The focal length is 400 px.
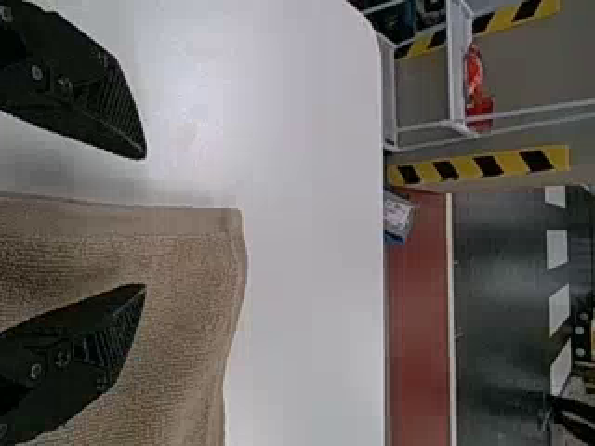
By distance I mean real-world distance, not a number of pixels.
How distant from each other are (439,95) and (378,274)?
1760 millimetres

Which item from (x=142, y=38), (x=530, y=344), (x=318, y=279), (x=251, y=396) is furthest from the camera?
(x=530, y=344)

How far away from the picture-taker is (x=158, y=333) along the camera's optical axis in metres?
0.221

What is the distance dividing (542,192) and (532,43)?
178.65 inches

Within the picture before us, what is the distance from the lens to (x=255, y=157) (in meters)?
0.283

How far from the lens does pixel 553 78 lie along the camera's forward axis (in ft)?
5.328

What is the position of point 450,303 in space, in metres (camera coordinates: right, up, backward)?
(1.076, -0.569, -2.845)

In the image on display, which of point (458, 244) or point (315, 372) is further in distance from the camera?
point (458, 244)

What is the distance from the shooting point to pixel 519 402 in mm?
4206

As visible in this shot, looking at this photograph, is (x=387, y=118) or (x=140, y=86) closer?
(x=140, y=86)

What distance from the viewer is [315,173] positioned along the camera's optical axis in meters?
0.333

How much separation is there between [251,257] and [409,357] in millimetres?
2332

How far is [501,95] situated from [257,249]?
181.3 cm

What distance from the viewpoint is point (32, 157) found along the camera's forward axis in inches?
6.92

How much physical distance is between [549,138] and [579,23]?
0.451 metres

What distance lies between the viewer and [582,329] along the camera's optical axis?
7.306 meters

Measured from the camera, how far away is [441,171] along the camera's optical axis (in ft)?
6.362

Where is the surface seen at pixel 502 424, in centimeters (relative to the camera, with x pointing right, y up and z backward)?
(188.9, -185.9, -371.4)

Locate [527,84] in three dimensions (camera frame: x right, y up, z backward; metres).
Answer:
(0.958, 0.579, -1.684)

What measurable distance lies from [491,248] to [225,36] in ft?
12.621

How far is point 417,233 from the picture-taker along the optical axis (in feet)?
8.183

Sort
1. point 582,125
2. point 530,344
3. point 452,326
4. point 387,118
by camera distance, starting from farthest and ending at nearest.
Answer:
point 530,344
point 452,326
point 387,118
point 582,125

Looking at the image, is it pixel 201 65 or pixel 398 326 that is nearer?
pixel 201 65
